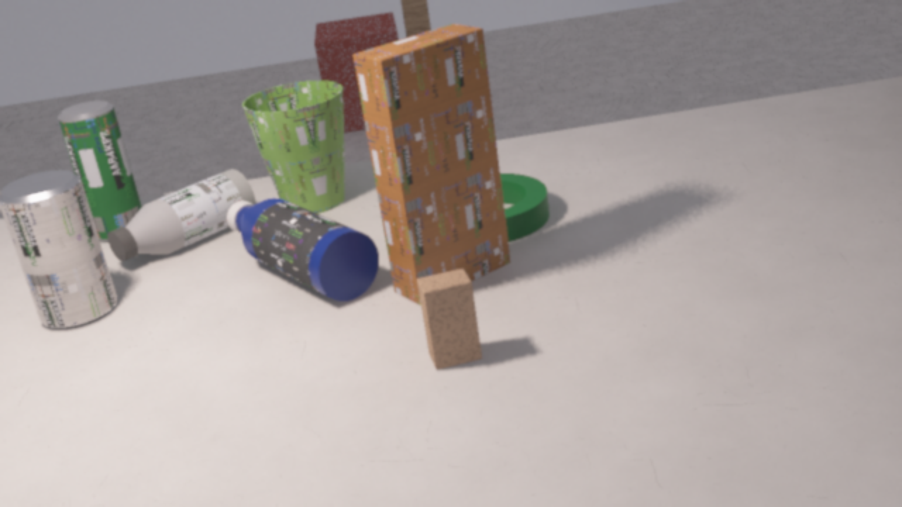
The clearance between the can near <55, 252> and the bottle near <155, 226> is 1.5 in.
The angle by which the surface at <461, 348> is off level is 90°.
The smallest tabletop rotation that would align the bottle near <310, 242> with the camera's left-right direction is 50°.
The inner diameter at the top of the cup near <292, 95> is 3.8 in.
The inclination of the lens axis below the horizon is 25°.
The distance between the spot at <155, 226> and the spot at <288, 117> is 6.3 in.
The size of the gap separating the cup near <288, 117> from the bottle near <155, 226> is 0.9 in.
